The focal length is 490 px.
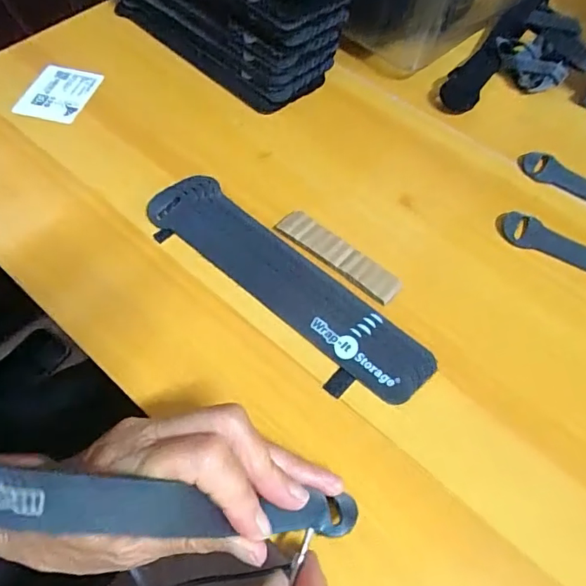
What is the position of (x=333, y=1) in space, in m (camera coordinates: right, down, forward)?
(0.029, -0.208, 0.350)

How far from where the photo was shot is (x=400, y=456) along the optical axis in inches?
9.91

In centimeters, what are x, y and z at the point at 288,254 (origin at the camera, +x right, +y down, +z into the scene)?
(-0.3, -2.5, 31.0)

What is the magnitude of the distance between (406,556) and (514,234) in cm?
21.4

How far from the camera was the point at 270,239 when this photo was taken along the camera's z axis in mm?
314

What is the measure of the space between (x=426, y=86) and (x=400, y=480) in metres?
0.319

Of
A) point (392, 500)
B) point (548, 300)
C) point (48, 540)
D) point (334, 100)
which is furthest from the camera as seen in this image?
point (334, 100)

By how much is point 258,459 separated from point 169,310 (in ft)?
0.385

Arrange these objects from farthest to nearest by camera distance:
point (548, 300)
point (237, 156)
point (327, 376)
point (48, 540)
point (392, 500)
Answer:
1. point (237, 156)
2. point (548, 300)
3. point (327, 376)
4. point (392, 500)
5. point (48, 540)

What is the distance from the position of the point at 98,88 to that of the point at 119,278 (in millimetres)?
191

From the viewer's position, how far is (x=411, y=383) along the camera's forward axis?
0.266 m

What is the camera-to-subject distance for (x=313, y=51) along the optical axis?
1.226 ft

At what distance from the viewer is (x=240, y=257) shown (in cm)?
30.9

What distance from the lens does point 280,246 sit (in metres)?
0.312

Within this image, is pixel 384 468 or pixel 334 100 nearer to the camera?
pixel 384 468

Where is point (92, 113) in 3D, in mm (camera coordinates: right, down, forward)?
(-156, -139, 382)

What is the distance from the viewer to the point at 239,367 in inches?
10.77

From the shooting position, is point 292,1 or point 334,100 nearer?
point 292,1

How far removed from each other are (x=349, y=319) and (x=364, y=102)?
0.674ft

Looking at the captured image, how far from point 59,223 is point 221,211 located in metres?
0.107

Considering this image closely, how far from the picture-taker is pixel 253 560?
0.202 meters

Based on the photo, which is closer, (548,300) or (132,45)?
(548,300)

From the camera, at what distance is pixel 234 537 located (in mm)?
200
